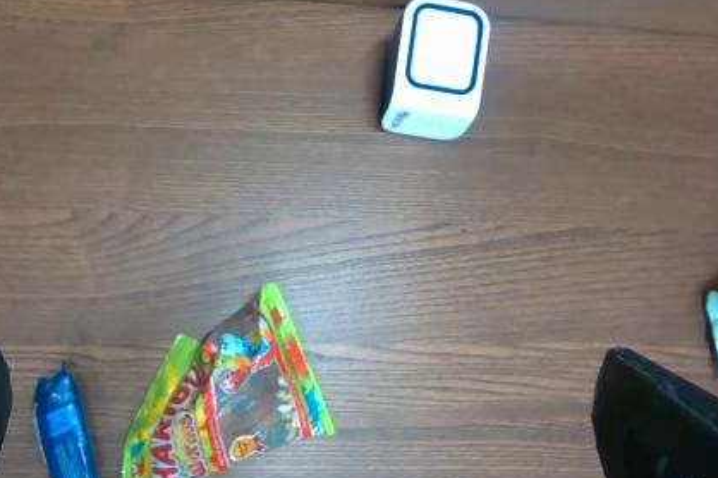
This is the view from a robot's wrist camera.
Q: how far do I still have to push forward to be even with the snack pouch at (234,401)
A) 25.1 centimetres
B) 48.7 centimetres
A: A)
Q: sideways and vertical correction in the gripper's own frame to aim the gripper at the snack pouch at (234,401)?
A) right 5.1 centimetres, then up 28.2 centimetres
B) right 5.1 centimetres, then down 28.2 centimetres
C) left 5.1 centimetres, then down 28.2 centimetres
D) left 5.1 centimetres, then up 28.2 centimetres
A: C)
